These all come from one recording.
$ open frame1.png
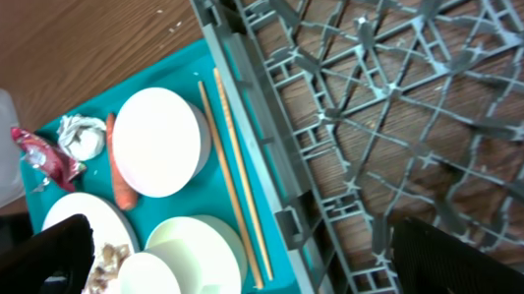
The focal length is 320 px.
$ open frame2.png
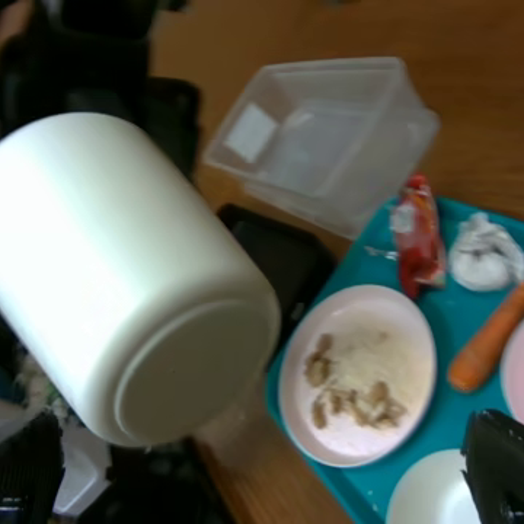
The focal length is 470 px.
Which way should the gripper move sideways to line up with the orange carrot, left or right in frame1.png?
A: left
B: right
A
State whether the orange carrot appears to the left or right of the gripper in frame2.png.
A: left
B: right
B
